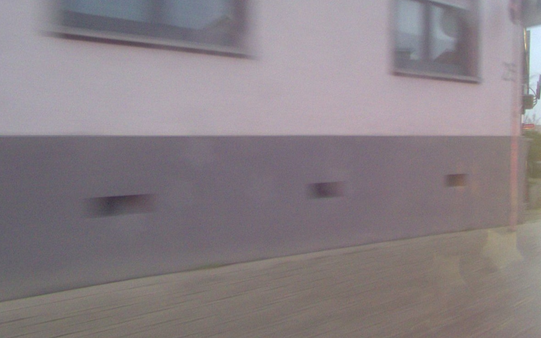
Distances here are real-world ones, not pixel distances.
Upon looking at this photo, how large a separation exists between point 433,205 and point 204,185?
344cm

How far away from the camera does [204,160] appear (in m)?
4.54

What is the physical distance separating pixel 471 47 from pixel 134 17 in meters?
5.14

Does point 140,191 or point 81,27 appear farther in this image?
point 140,191

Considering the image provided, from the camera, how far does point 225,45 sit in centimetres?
458

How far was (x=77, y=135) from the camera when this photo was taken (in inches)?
155

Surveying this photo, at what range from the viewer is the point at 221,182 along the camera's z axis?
4.65m

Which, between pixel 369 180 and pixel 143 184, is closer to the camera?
pixel 143 184

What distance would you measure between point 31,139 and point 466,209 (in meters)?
5.76

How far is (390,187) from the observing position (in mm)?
5879

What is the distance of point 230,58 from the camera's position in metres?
4.67

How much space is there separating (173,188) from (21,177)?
4.17 ft

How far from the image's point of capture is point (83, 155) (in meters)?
3.98

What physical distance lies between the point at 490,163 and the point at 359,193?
2748 millimetres

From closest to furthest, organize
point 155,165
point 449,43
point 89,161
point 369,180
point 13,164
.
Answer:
point 13,164 → point 89,161 → point 155,165 → point 369,180 → point 449,43

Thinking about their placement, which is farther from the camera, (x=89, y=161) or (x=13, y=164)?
(x=89, y=161)

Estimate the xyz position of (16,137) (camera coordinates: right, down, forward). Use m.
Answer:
(-2.06, -0.25, 3.72)

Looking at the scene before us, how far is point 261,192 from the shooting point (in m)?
4.89

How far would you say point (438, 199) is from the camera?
20.8 feet

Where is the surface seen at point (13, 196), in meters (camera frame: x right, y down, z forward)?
(-2.06, 0.21, 3.72)

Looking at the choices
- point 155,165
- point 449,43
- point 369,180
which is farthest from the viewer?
point 449,43

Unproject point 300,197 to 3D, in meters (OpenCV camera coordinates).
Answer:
(0.34, 0.30, 5.16)

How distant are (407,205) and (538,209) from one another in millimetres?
4405
